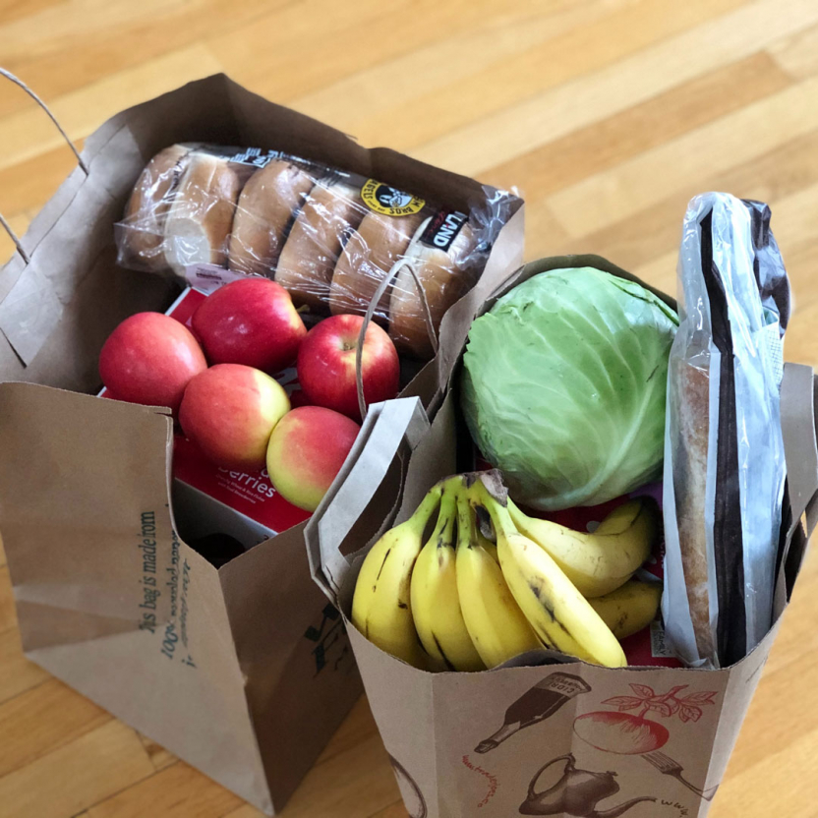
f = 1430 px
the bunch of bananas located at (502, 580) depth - 864 millimeters
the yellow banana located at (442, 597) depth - 868 millimeters
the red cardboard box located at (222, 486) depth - 1027 millimeters
